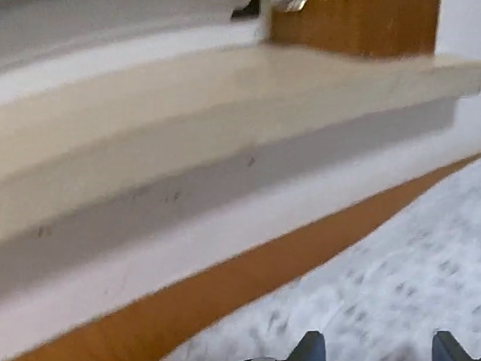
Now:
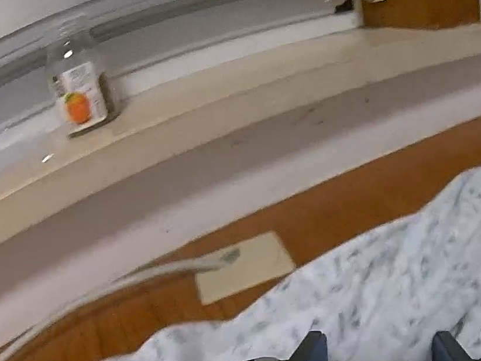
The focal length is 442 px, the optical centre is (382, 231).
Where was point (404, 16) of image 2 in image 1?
[327, 33]
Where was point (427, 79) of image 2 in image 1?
[346, 131]
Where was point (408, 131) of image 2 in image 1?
[310, 205]
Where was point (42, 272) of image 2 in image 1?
out of view
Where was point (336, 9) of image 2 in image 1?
[234, 14]
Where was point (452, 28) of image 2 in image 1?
[392, 59]
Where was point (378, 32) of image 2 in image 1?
[288, 54]
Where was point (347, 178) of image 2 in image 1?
[214, 279]
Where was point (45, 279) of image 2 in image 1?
out of view
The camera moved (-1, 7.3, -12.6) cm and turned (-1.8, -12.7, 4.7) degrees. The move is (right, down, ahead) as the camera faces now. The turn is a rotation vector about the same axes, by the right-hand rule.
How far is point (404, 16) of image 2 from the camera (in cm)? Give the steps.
Match in image 1: (327, 33)
Lens distortion: too large to triangulate
Depth ≈ 40.8 cm
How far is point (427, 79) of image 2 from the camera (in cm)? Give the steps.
Match in image 1: (346, 131)
Lens distortion: too large to triangulate
Depth ≈ 42.4 cm
